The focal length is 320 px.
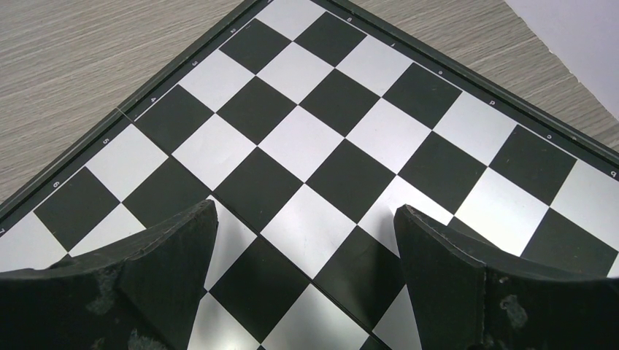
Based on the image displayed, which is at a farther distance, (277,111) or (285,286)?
(277,111)

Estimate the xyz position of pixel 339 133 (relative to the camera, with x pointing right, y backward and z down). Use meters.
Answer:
(0.016, -0.184, -0.025)

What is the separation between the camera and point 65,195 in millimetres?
176

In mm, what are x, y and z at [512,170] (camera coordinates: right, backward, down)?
(110, -171, -3)

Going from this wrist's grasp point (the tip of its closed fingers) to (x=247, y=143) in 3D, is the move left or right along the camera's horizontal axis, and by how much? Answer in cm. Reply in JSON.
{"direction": "left", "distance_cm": 3.4}

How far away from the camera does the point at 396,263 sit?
0.155 metres

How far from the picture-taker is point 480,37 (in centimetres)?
23.2

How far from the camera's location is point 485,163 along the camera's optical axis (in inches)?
6.84

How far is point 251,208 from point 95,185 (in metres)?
0.091

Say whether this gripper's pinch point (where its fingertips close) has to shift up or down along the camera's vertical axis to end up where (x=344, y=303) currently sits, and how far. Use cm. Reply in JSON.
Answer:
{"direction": "down", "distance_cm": 4.4}

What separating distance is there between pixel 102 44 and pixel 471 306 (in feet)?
0.968

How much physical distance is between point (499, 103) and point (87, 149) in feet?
0.815

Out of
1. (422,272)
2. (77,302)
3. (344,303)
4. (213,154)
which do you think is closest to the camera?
(77,302)

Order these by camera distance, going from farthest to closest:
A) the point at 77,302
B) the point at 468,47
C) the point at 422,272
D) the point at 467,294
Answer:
the point at 468,47
the point at 422,272
the point at 467,294
the point at 77,302

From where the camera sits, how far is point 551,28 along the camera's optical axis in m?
0.233

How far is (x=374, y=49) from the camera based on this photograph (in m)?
0.207

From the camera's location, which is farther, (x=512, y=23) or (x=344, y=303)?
(x=512, y=23)

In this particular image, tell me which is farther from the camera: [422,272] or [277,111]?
[277,111]

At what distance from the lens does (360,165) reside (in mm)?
176

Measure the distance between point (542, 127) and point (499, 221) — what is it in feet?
0.217

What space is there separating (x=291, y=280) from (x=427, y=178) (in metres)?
0.090

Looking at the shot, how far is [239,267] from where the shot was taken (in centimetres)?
15.7

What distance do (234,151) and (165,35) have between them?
0.134 metres

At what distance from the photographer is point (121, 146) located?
186 millimetres

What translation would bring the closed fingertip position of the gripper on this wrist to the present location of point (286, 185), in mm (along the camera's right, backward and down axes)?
(-10, -23, -12)

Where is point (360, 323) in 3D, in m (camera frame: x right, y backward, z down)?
(0.023, -0.146, 0.069)

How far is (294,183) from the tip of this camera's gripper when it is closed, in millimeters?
28
